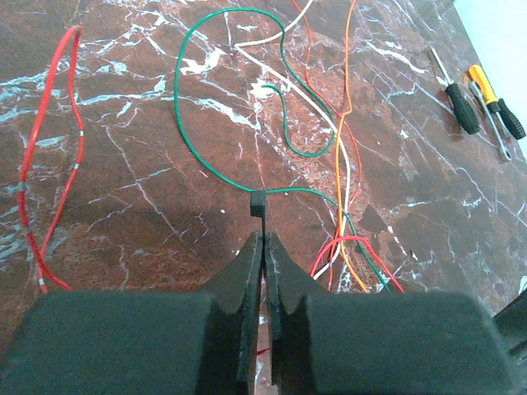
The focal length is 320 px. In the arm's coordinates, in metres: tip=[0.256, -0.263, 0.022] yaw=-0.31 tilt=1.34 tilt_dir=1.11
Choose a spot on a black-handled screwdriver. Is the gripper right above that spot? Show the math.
Black-handled screwdriver: pixel (464, 111)
Spot straight below the gripper: (224, 250)
Offset right in the image ≈ 0.320 m
Offset up in the image ≈ 0.223 m
Image right, in the arm's axes = (cos(yaw), sin(yaw)) = (cos(-0.31), sin(-0.31)) = (0.952, -0.305)
Image up, in the arm's axes = (-sin(yaw), cos(yaw)) = (0.305, 0.952)
Move = offset right * image right + offset up * image up = 0.320 * (0.952, -0.305) + 0.223 * (0.305, 0.952) = (0.373, 0.115) m
New position = tip + move = (0.256, -0.263) + (0.373, 0.115) = (0.629, -0.148) m
Distance to move = sqrt(0.373^2 + 0.115^2) = 0.390 m
Lined up (within 0.02 m)? 0.390 >= 0.02, so no
